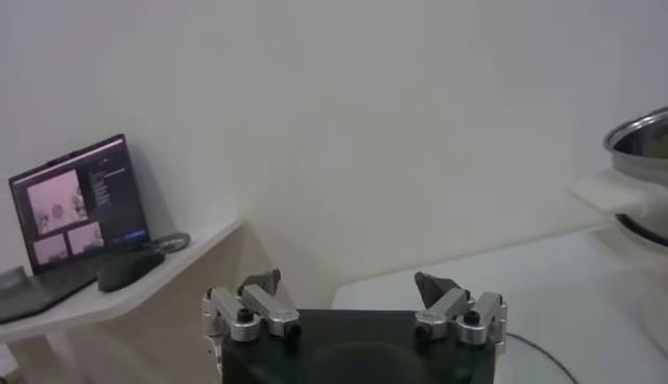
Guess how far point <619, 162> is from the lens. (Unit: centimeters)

Roughly 30.0 cm.

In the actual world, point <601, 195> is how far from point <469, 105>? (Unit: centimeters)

Roughly 36.0 cm.

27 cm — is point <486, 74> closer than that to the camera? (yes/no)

No.

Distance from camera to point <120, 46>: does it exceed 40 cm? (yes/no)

Yes.

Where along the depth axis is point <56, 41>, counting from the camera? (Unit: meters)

Roughly 0.763 m from the viewpoint.

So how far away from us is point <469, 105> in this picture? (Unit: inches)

Estimated at 24.0 in.

